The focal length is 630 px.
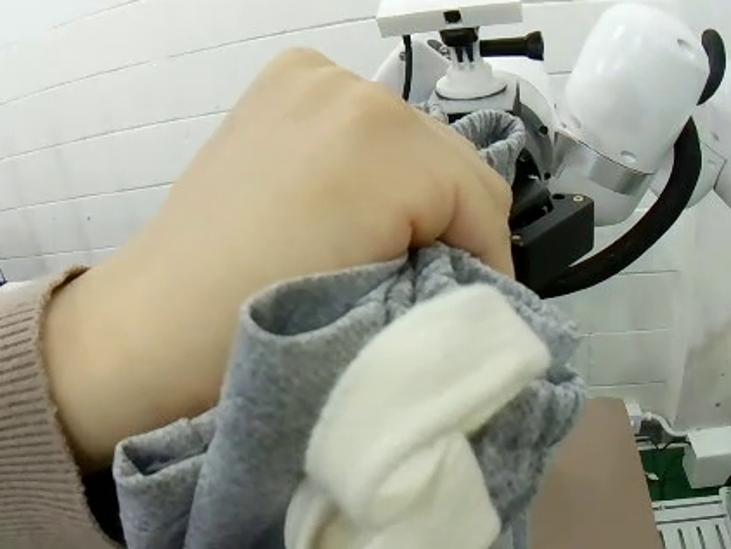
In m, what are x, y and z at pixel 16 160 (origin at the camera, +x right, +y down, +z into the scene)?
(-1.162, -0.401, 1.856)

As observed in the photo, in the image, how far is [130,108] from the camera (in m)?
1.716

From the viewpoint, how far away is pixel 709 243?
62.12 inches

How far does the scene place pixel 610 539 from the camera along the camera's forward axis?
0.598m

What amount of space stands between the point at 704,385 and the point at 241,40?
1.693 meters

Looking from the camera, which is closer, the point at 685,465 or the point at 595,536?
the point at 595,536

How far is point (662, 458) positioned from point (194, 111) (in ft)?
5.503

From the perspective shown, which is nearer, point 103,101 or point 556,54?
point 556,54

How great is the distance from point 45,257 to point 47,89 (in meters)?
0.601

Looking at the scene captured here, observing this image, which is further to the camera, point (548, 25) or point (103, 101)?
point (103, 101)

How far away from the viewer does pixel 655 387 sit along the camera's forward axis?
5.861ft

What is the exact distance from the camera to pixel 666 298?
167.0 centimetres

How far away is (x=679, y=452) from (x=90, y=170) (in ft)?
6.531

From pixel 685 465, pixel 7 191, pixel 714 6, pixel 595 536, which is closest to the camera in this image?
pixel 595 536

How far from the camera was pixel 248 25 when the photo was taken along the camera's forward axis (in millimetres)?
1564

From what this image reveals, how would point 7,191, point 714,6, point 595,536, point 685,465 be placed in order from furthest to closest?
1. point 7,191
2. point 685,465
3. point 714,6
4. point 595,536

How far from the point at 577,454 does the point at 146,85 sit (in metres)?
1.515

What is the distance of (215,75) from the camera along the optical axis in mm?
1637

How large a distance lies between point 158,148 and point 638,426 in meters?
1.685

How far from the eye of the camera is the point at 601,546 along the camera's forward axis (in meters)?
0.590

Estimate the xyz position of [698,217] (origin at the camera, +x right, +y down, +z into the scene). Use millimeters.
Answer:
(919, -167, 1557)

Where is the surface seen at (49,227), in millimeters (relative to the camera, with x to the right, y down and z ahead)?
(-1070, -171, 1942)

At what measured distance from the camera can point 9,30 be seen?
1672mm
